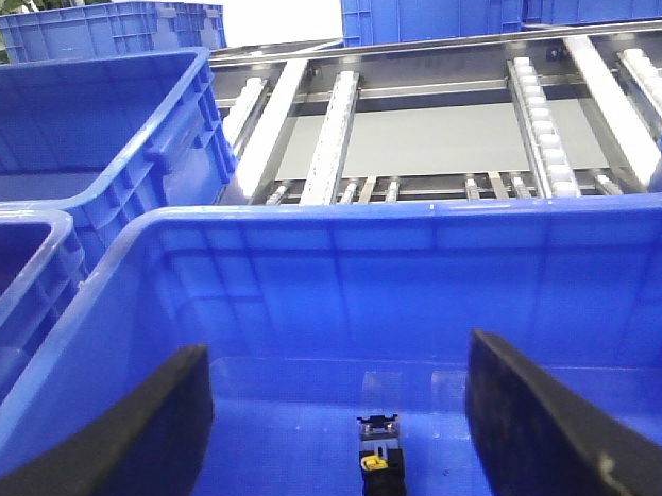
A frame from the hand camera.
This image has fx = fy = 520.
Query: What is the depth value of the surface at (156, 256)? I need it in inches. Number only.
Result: 14.5
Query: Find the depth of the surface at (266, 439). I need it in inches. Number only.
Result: 15.5
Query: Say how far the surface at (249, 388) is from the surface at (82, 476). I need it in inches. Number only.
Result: 14.6
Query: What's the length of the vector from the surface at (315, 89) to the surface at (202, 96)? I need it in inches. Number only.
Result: 15.2
